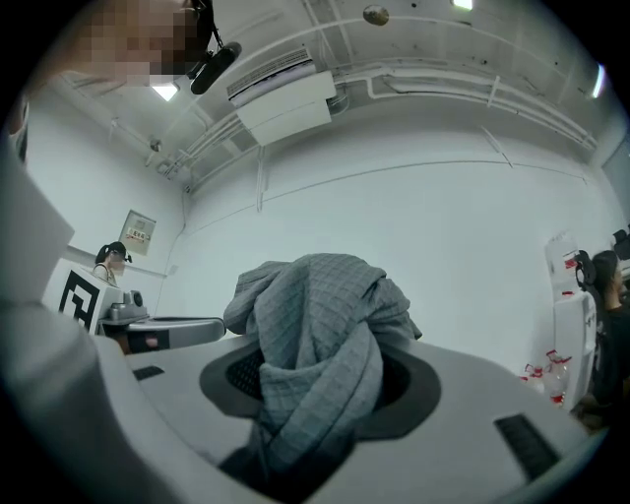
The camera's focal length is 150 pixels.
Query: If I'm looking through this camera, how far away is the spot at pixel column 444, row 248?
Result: About 2.6 ft.
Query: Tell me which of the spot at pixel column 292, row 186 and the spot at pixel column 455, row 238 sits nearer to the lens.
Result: The spot at pixel column 455, row 238.
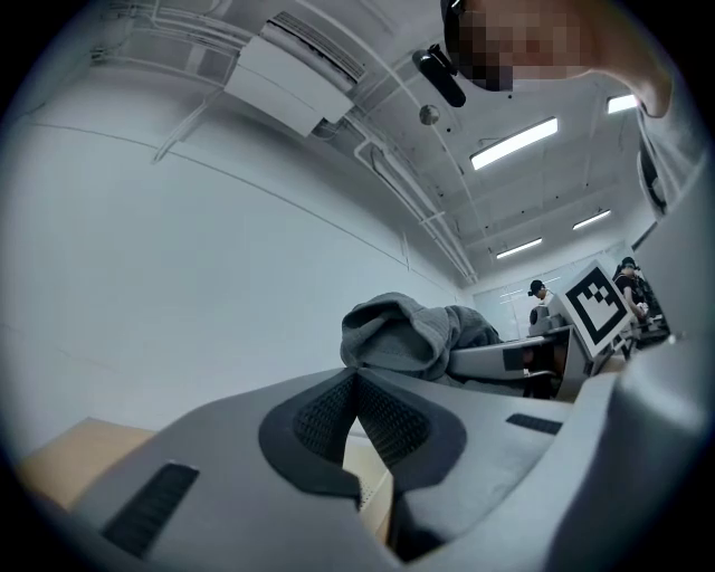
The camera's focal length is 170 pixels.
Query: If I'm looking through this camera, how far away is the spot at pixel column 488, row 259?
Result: About 15.3 ft.
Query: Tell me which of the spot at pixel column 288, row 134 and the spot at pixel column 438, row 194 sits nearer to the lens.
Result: The spot at pixel column 288, row 134.
